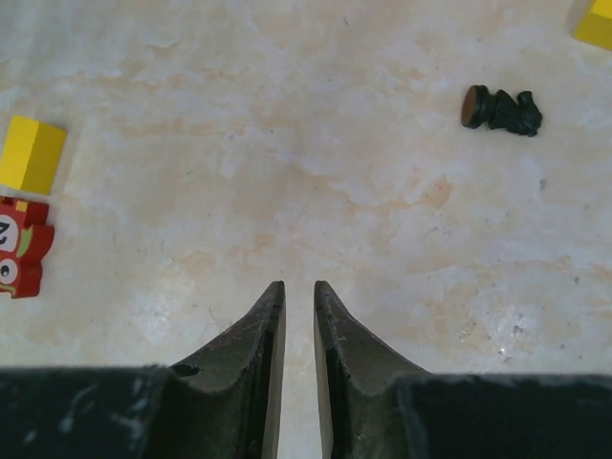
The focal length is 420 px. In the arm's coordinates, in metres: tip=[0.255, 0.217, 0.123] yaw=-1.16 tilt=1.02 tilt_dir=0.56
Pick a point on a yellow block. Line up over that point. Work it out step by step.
Yellow block: pixel (32, 143)
Spot straight below the gripper: (344, 288)
Gap right in the picture ≈ -0.213 m
Gap up in the picture ≈ 0.097 m
Picture right, in the arm's axes = (cos(yaw), sin(yaw)) = (cos(-1.16), sin(-1.16)) = (0.399, -0.917)
Picture up, in the arm's axes = (-sin(yaw), cos(yaw)) = (0.917, 0.399)
Move = gap right · picture right + gap up · picture up = -0.213 · (0.399, -0.917) + 0.097 · (0.917, 0.399) = (0.004, 0.234) m
New position = tip + move = (0.255, 0.217) + (0.004, 0.234) = (0.259, 0.451) m
Distance to move = √(0.004² + 0.234²) = 0.234 m
Lined up before the move (within 0.02 m)? 0.234 ≥ 0.02, so no
